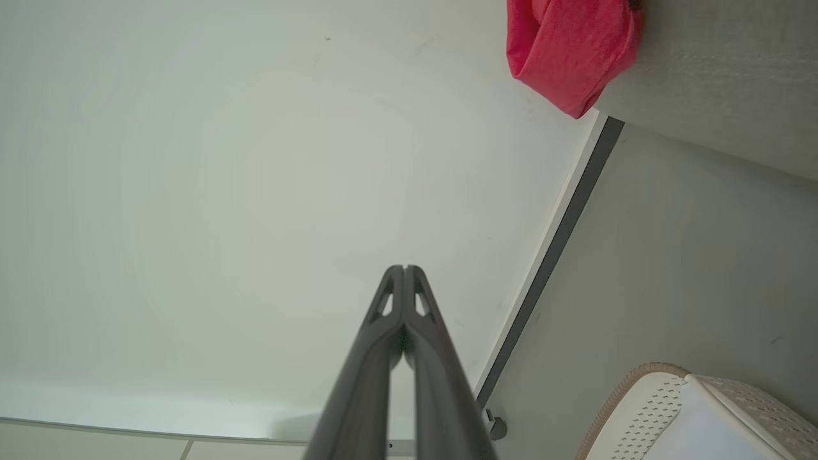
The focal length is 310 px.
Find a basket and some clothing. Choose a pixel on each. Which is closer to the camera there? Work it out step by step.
Basket: at (638, 374), depth ~ 38.3 cm
Clothing: at (562, 50), depth ~ 18.9 cm
Compare the depths: 18.9 < 38.3
Closer to the camera: clothing
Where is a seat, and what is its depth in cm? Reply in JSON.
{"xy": [715, 77], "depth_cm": 17.1}
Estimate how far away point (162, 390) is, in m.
0.935
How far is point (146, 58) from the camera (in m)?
0.505
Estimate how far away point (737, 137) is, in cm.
19.4
